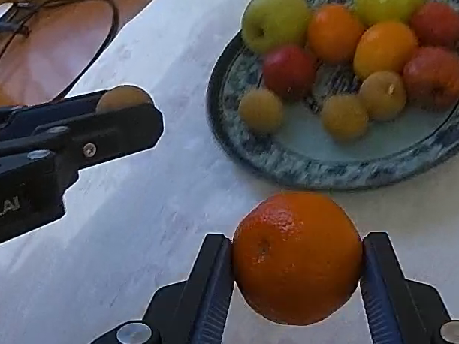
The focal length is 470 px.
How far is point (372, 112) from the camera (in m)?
0.231
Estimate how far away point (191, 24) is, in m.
0.364
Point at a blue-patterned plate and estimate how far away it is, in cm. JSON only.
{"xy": [300, 156], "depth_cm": 24.1}
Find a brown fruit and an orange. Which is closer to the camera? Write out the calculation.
Brown fruit: at (383, 95), depth ≈ 22.6 cm
Orange: at (296, 251), depth ≈ 10.5 cm
Compare the depths: 10.5 < 22.6
Closer: orange
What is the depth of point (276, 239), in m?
0.108
